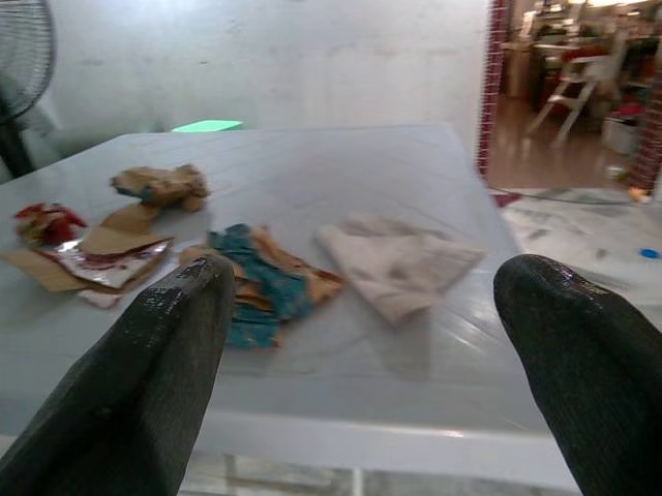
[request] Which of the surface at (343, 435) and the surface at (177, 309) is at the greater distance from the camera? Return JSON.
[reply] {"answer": "surface at (343, 435)"}
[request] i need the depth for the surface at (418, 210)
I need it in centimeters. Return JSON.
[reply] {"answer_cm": 48.0}
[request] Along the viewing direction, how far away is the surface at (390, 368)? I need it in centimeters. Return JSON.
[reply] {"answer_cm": 26.0}
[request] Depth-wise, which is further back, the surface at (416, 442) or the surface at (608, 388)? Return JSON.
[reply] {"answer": "surface at (416, 442)"}
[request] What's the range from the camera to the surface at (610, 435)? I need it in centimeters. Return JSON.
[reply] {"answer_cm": 6.5}
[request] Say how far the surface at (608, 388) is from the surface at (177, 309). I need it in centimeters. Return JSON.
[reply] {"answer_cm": 7.0}
